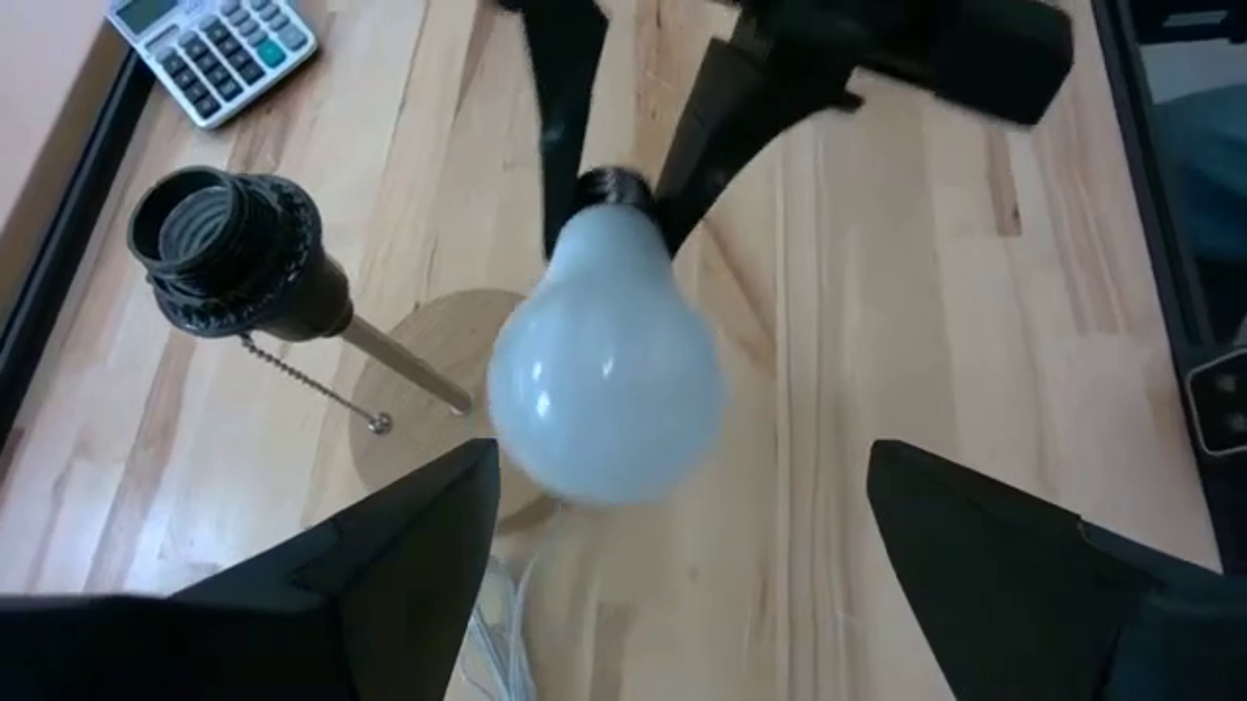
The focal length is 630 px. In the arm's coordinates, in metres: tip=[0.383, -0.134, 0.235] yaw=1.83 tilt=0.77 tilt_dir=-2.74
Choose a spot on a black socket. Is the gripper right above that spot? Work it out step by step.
Black socket: pixel (217, 232)
Where the gripper would land: (716, 573)
Offset right in the picture: about -0.125 m
Offset up in the picture: about 0.072 m
Picture right, in the arm's axes = (cos(yaw), sin(yaw)) = (cos(1.83), sin(1.83)) = (-0.256, 0.967)
Picture up, in the arm's axes = (-sin(yaw), cos(yaw)) = (-0.967, -0.256)
Move = offset right * picture right + offset up * picture up = -0.125 * (-0.256, 0.967) + 0.072 * (-0.967, -0.256) = (-0.038, -0.139) m
Goal = tip + move = (0.383, -0.134) + (-0.038, -0.139) = (0.345, -0.273) m
Length of the move = sqrt((-0.038)^2 + (-0.139)^2) = 0.144 m
Lined up (within 0.02 m)? 0.144 >= 0.02, so no
